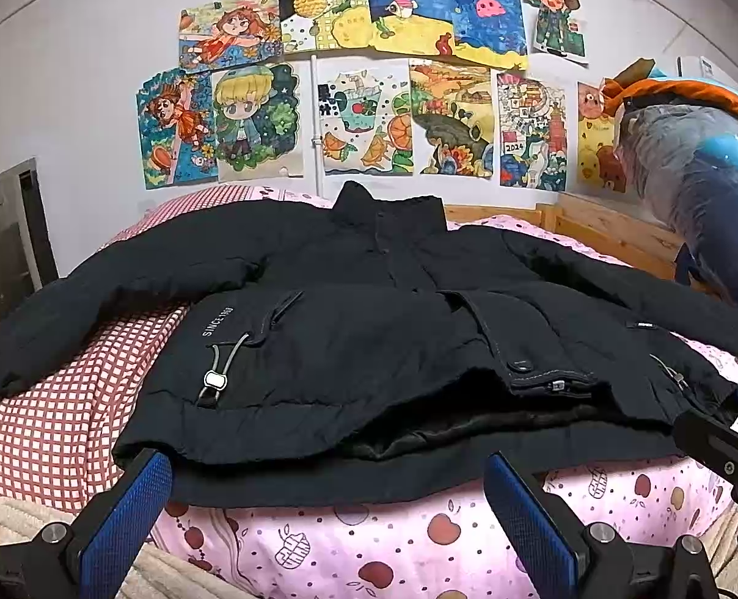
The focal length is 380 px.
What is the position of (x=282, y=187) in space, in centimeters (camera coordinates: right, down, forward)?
(-24.7, -33.4, 106.2)

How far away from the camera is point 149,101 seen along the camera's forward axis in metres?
0.904

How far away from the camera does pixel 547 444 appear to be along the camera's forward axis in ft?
0.688

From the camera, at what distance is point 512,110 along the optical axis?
102.6cm

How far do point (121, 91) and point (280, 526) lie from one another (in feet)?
4.197

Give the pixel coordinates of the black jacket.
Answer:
(365, 348)

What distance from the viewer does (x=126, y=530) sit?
0.064 metres

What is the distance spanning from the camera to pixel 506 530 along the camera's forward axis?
0.288ft

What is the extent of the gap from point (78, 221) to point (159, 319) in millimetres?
1066

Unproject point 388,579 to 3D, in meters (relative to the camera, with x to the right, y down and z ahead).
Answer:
(0.016, 0.159, 0.173)

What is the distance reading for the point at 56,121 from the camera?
0.854 meters

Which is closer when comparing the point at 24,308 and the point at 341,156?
the point at 24,308

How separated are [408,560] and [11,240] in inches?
60.21

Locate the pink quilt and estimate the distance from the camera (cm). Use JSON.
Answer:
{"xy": [395, 562], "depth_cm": 17.6}

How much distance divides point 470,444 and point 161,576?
0.691ft

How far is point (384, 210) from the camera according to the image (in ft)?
2.522

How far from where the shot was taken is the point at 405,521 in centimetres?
18.6

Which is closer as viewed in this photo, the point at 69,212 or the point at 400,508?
the point at 400,508
